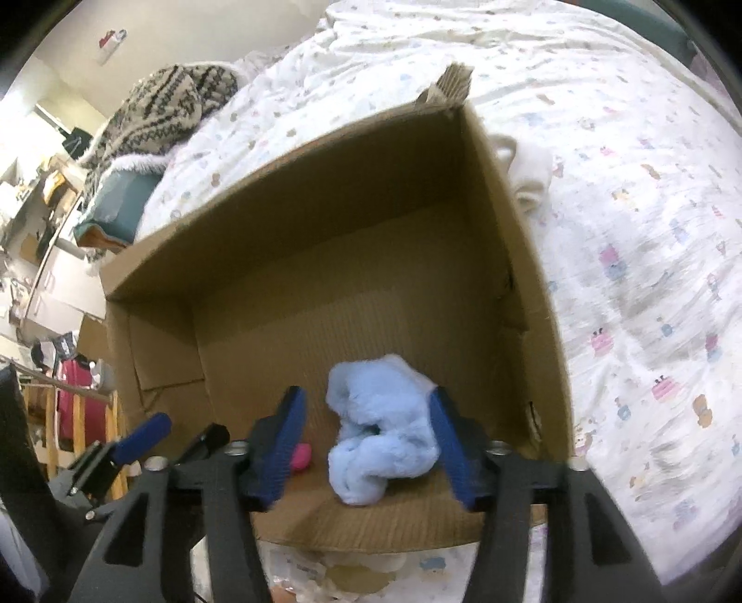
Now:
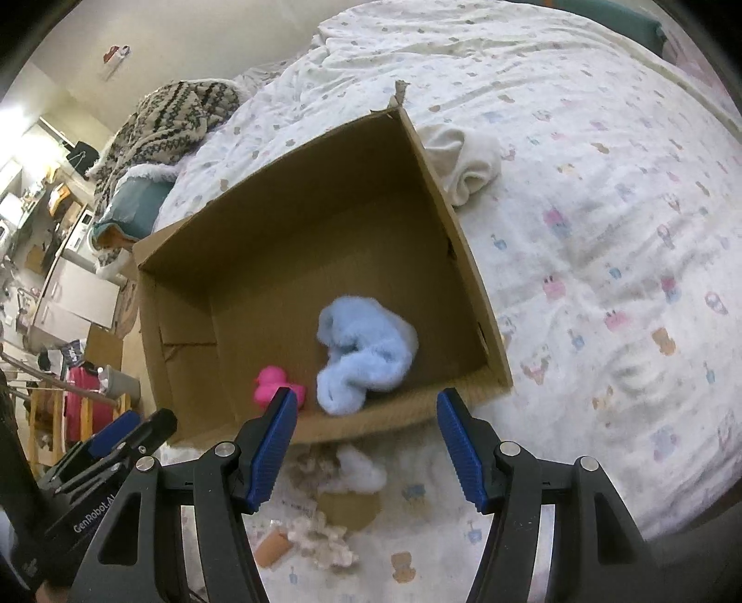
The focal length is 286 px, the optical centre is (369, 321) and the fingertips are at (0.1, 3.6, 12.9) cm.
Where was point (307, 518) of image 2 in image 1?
[316, 584]
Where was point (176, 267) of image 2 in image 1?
[154, 289]
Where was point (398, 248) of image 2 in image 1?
[432, 286]
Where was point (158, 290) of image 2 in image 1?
[132, 322]
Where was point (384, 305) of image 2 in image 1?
[413, 365]
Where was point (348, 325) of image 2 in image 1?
[369, 401]
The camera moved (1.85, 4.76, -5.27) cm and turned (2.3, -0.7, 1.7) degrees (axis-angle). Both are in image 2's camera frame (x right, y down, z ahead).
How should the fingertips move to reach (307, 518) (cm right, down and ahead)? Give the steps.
Same point in image 1: (316, 584)
Lens distortion: too large to triangulate
Estimated depth ≈ 19.5 cm
Right of the camera ≈ -5.2 cm
Down from the camera ≈ 16.6 cm
From the fingertips = (right, down, depth) − fingertips = (-5.2, 16.6, 19.5) − (0.1, 3.6, 12.9) = (-5.3, 13.0, 6.6) cm
If I closed now, would that point be between the fingertips? no
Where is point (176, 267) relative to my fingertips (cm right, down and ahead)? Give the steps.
Same point in image 1: (154, 289)
Lens distortion: too large to triangulate
Estimated depth ≈ 24.7 cm
Right of the camera ≈ -20.2 cm
Down from the camera ≈ -5.7 cm
From the fingertips = (right, down, depth) − fingertips = (-20.2, -5.7, 24.7) − (0.1, 3.6, 12.9) = (-20.3, -9.3, 11.8) cm
If I closed now, would that point be between the fingertips? no
